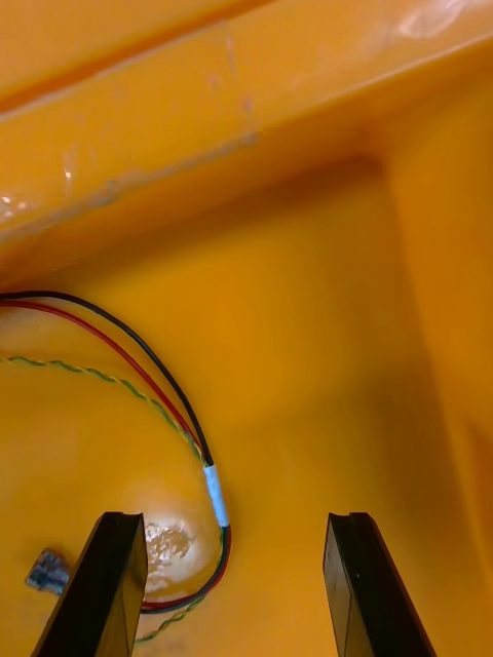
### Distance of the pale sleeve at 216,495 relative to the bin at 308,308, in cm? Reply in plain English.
As the crow flies, the bin at 308,308 to the pale sleeve at 216,495 is 7.2 cm.

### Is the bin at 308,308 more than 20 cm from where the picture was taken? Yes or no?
No

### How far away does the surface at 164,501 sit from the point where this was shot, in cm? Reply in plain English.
The z-distance from the camera to the surface at 164,501 is 14.6 cm.

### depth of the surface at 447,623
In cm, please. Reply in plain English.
The surface at 447,623 sits 16.4 cm from the camera.

